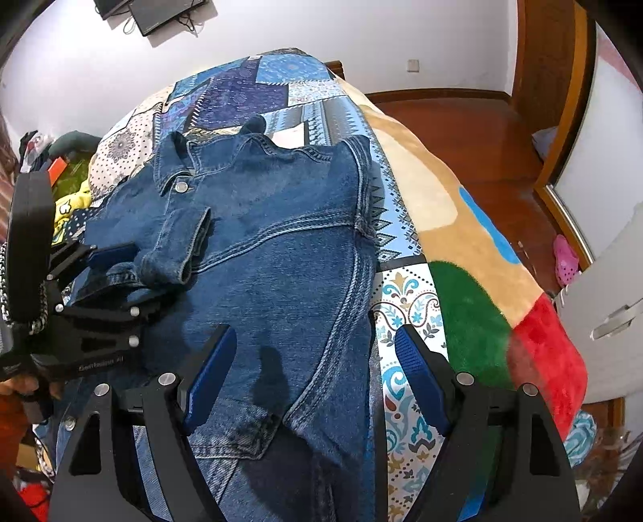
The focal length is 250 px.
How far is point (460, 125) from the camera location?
1.106m

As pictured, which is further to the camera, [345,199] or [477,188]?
[477,188]

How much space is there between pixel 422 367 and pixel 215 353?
0.260 ft

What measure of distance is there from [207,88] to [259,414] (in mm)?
656

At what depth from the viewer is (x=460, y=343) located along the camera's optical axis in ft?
0.432

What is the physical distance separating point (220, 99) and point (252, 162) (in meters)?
0.345

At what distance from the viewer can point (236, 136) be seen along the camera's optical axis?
11.77 inches

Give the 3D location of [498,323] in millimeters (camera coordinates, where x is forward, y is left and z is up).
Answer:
(134, -129, -40)

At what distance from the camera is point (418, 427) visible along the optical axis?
0.114 m

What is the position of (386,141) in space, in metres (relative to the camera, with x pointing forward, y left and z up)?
(0.256, -0.086, 0.145)

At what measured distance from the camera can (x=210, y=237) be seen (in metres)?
0.217

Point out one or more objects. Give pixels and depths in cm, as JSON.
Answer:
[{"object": "blue denim jacket", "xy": [281, 257], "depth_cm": 15.4}, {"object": "patchwork bedspread", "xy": [257, 92], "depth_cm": 47.3}]

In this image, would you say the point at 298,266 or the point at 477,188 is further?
the point at 477,188

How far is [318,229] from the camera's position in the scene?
6.09 inches

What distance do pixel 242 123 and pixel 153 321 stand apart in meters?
0.417

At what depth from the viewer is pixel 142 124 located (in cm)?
49.8

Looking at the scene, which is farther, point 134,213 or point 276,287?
point 134,213

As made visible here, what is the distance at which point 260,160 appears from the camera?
0.879ft
